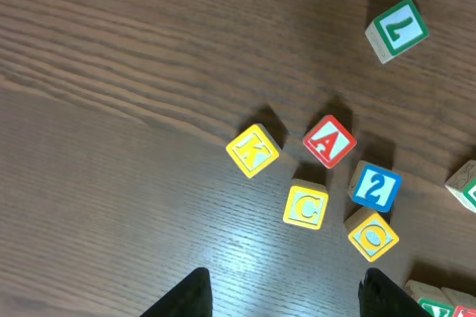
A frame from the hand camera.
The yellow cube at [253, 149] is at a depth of ten inches.
